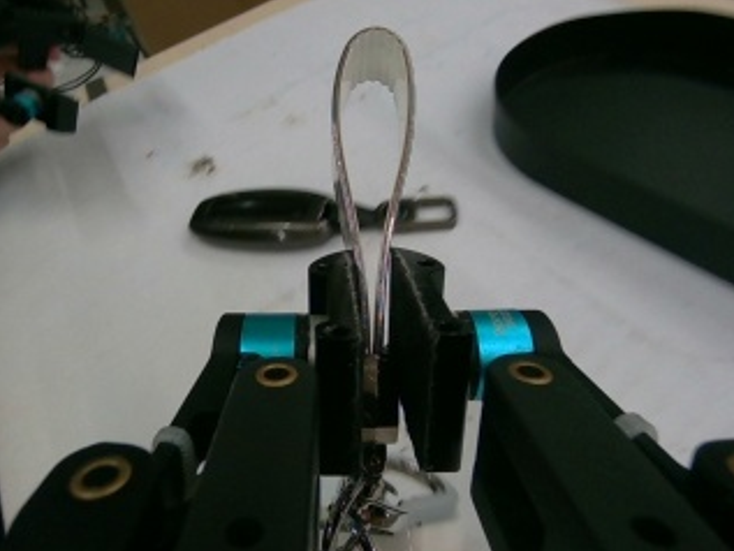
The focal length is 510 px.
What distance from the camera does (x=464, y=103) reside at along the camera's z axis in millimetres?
346

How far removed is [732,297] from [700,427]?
0.065m

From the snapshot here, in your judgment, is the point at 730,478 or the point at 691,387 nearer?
the point at 730,478

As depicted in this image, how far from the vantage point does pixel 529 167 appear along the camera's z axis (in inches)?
11.15

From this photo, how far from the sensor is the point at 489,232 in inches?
10.54

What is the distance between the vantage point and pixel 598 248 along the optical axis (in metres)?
0.252

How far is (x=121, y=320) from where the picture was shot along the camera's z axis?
0.859ft

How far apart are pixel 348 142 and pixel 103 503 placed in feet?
1.020

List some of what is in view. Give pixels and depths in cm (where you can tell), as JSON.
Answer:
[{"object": "fob", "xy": [262, 214], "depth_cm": 27.6}, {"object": "clear looped strap", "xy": [373, 137]}]

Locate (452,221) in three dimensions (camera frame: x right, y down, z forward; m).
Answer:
(0.044, -0.029, 0.270)

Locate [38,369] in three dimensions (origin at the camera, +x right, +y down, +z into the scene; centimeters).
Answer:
(-17.3, 4.9, 24.8)

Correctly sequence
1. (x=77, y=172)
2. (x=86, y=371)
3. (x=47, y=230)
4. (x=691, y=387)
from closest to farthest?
1. (x=691, y=387)
2. (x=86, y=371)
3. (x=47, y=230)
4. (x=77, y=172)

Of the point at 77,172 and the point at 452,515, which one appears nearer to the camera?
the point at 452,515

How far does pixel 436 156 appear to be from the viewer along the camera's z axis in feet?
1.031

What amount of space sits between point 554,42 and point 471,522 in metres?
0.301

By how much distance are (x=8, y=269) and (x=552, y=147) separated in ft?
1.086

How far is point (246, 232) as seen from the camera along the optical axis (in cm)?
27.1

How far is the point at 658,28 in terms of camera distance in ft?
1.086
